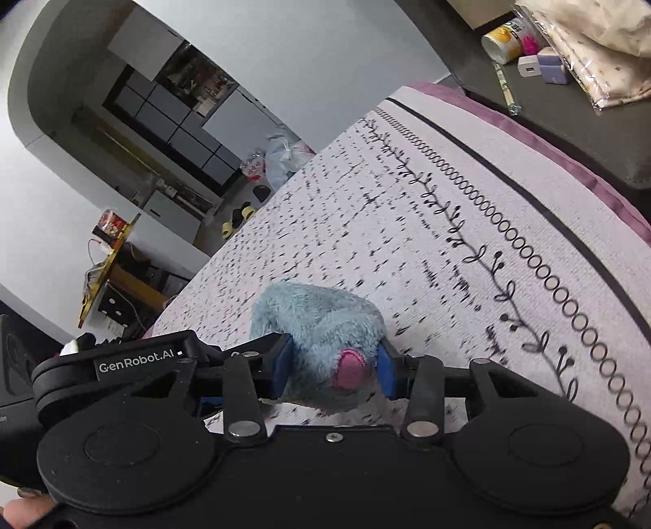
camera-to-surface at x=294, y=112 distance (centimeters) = 132.0
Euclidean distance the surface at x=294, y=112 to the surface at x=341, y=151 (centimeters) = 101.4
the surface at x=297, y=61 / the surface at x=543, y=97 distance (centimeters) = 122.3
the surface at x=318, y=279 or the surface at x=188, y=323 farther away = surface at x=188, y=323
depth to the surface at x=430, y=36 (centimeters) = 41.0
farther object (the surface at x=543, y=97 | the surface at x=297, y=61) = surface at x=297, y=61
